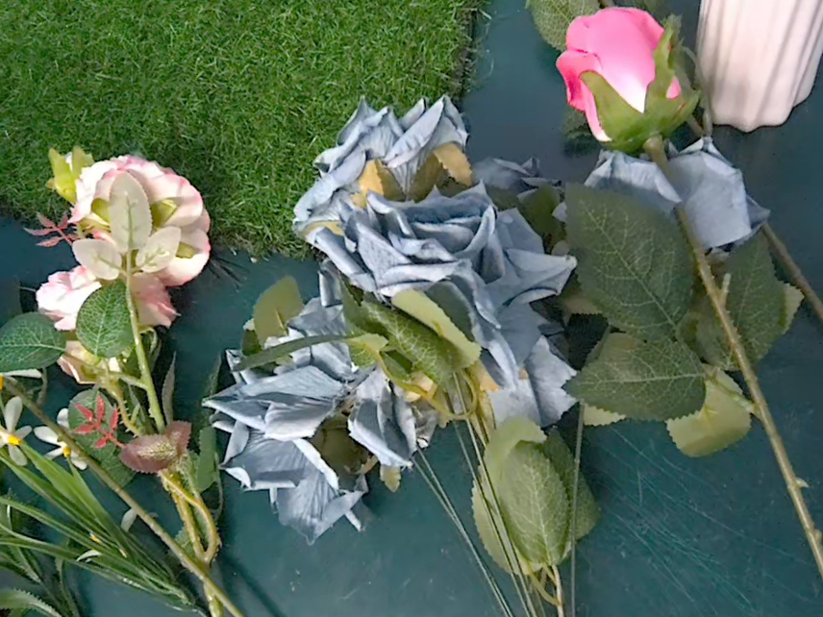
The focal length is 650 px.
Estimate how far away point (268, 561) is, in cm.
34.4
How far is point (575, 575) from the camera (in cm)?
30.3
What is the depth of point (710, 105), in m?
0.336
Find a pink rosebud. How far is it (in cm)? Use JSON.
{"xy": [613, 37], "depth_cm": 27.5}
